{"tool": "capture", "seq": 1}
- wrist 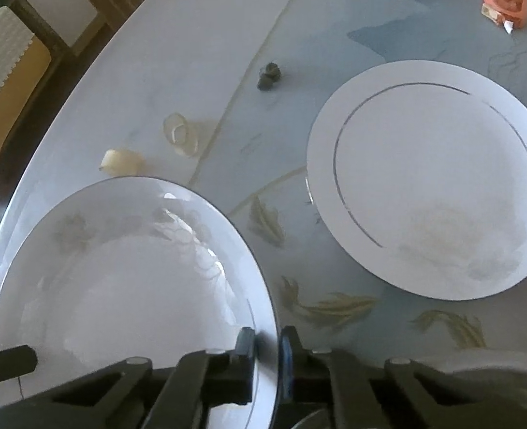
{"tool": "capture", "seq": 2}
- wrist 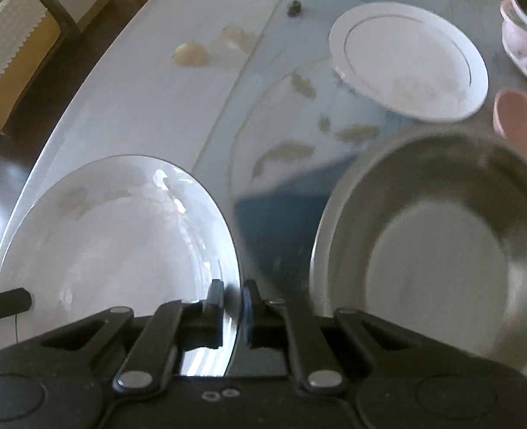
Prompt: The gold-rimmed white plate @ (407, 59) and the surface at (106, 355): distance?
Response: Roughly 319 mm.

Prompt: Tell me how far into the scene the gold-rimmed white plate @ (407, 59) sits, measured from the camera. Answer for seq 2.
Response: It's roughly 260 mm from the lens.

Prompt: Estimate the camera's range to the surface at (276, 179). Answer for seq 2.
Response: 242 mm or so.

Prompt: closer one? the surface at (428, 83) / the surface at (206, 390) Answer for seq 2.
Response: Going with the surface at (206, 390).

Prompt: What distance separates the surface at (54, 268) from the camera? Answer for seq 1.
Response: Its depth is about 195 mm.

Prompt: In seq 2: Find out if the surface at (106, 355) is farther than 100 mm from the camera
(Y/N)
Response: N

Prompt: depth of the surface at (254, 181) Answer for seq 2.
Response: Its depth is about 244 mm.

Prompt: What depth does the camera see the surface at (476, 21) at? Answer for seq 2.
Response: Approximately 270 mm.

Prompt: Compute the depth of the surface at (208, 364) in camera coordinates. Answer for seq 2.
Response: It's about 141 mm away.

